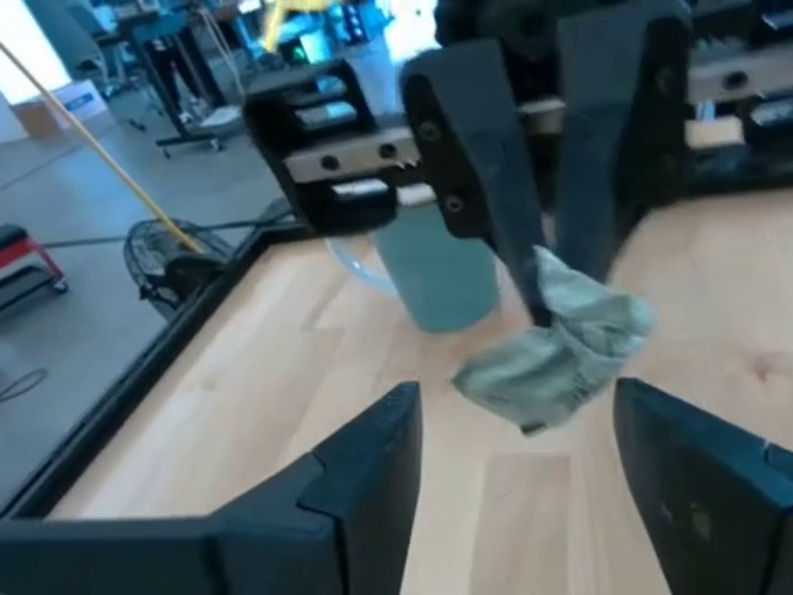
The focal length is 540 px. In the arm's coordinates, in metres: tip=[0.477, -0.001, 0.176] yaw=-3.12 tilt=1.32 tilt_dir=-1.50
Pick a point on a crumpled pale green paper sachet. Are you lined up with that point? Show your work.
Crumpled pale green paper sachet: pixel (569, 344)
Where the gripper would land, going straight down: (514, 396)
Error right in the picture: about 0.012 m
Error up in the picture: about 0.000 m
Picture right, in the arm's axes = (cos(yaw), sin(yaw)) = (cos(-3.12), sin(-3.12)) = (-1.000, -0.022)
Picture up, in the arm's axes = (-sin(yaw), cos(yaw)) = (0.022, -1.000)
Move = error right * picture right + error up * picture up = 0.012 * (-1.000, -0.022) + 0.000 * (0.022, -1.000) = (-0.012, 0.000) m
Target = tip + move = (0.477, -0.001) + (-0.012, 0.000) = (0.465, -0.001) m
Distance to move = sqrt((-0.012)^2 + 0.000^2) = 0.012 m
Lined up (within 0.02 m)? 0.012 < 0.02, so yes
